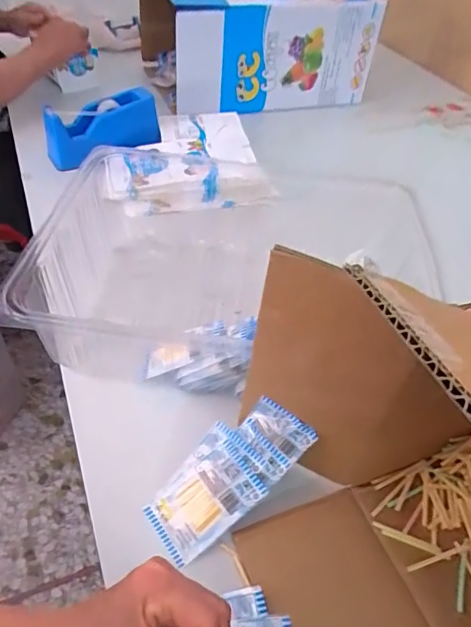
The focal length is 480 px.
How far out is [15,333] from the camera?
1.34m

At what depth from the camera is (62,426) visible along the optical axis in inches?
46.25

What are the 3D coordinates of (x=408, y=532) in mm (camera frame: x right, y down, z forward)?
(162, 206, 452)

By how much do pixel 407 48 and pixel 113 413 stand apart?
1419mm

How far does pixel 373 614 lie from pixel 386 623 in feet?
0.04

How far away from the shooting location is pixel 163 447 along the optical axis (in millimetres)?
598

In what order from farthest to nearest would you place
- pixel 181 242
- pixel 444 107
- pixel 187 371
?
pixel 444 107, pixel 181 242, pixel 187 371

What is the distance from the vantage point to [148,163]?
79.3 centimetres

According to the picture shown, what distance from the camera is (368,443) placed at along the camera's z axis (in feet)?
1.43

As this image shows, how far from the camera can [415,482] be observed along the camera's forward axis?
485 mm

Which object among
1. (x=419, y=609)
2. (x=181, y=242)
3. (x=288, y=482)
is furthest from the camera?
(x=181, y=242)

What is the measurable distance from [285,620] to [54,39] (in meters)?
0.98

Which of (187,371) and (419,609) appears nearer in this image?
(419,609)

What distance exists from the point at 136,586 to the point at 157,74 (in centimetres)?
109.5

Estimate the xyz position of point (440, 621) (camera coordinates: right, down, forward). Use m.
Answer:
(0.169, 0.254, 0.398)

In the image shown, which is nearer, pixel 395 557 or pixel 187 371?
pixel 395 557

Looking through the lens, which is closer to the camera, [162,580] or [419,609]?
[162,580]

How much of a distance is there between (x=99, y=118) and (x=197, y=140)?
0.563ft

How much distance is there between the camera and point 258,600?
391mm

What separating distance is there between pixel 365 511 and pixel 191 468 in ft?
0.56

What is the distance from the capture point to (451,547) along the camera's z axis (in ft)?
1.46

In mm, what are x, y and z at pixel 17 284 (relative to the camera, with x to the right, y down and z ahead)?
(-213, -28, 460)

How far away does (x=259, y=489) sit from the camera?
44.3 cm
